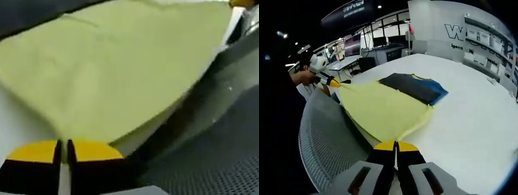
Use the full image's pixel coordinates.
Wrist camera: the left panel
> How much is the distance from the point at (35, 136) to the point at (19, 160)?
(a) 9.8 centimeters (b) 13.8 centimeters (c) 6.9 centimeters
b
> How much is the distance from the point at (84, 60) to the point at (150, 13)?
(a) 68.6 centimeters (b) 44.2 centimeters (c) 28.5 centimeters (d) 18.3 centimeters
d
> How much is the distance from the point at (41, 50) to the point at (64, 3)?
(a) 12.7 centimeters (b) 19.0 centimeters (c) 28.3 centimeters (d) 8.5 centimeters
a
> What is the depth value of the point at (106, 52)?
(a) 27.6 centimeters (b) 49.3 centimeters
a
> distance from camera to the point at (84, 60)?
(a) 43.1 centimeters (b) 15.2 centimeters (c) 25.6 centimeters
c
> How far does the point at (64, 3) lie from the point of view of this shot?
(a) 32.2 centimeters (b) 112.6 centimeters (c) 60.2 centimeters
a
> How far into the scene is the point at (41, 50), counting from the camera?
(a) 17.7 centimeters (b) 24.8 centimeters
b
